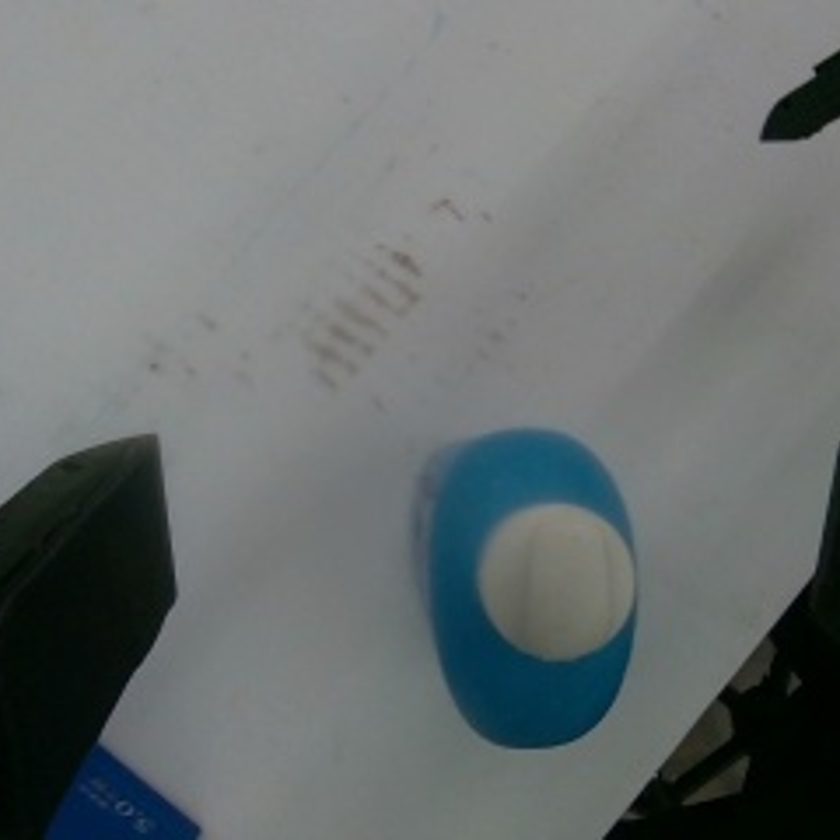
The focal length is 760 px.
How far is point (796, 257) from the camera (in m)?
0.359
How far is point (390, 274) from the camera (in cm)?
35.4
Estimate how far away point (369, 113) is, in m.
0.359
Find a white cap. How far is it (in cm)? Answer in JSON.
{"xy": [554, 561], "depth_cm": 15.2}
